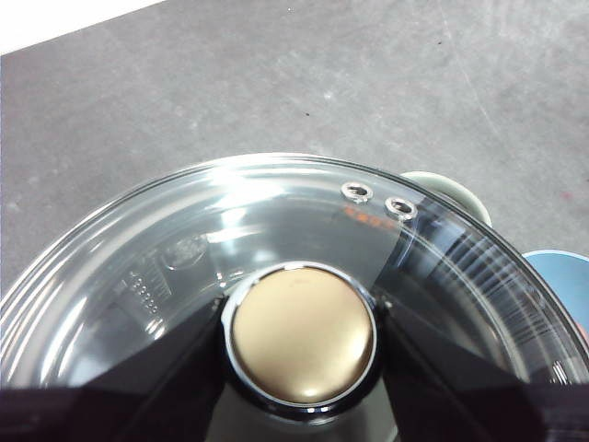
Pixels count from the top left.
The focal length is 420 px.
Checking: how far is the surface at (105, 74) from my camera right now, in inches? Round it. Measured from the camera, the surface at (105, 74) is 19 inches away.
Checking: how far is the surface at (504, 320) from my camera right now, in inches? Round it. Measured from the camera, the surface at (504, 320) is 6 inches away.
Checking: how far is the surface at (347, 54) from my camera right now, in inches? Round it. Measured from the camera, the surface at (347, 54) is 21 inches away.
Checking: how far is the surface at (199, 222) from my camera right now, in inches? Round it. Measured from the camera, the surface at (199, 222) is 7 inches away.
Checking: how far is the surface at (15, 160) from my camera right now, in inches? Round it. Measured from the camera, the surface at (15, 160) is 16 inches away.
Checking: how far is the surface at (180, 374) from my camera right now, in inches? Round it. Measured from the camera, the surface at (180, 374) is 3 inches away.
